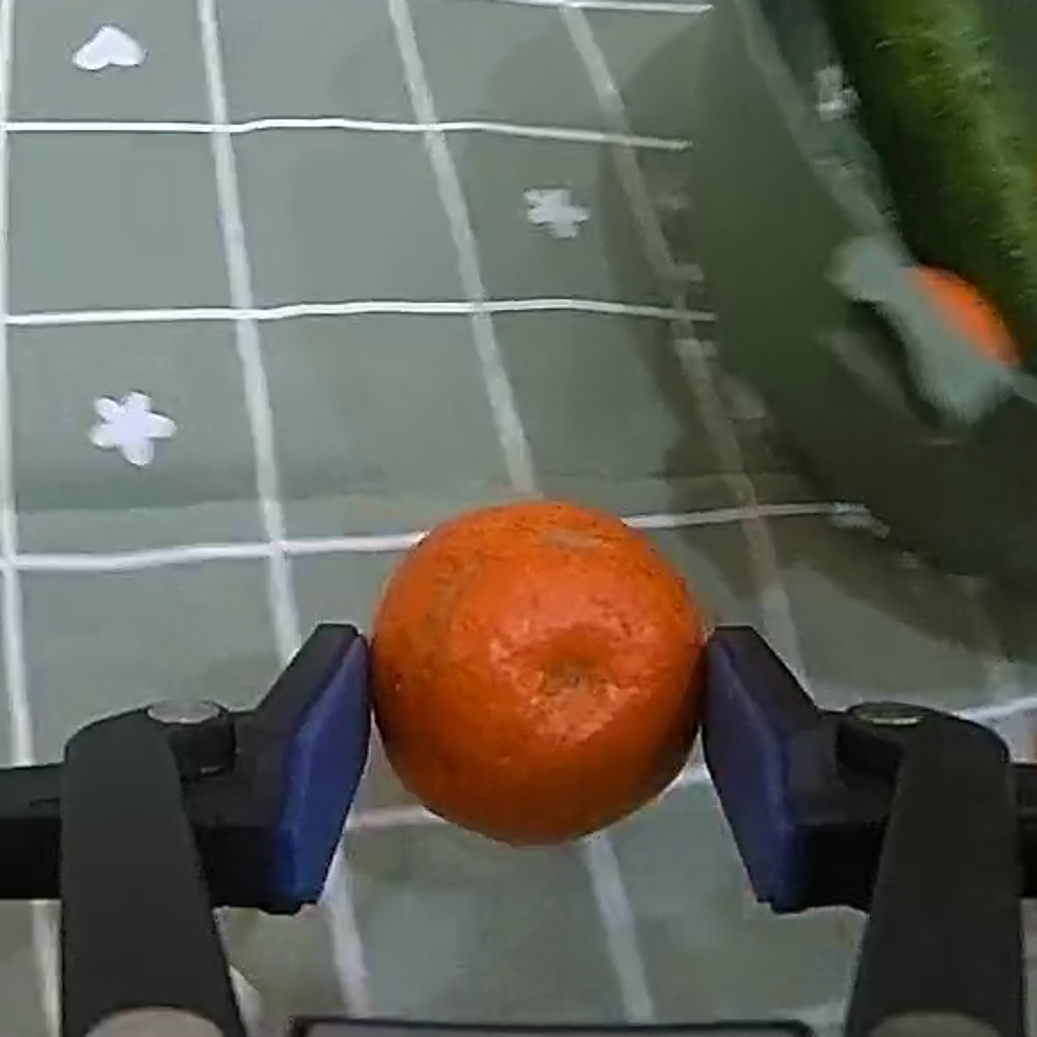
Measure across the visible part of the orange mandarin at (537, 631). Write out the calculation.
True size ≈ 4.0 cm
Opposite edges: (531, 501), (547, 845)
Size in the image = sqrt((547 - 531)^2 + (845 - 501)^2) = 344 px
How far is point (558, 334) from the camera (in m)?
0.27
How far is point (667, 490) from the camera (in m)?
0.26
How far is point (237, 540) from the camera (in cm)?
22.6
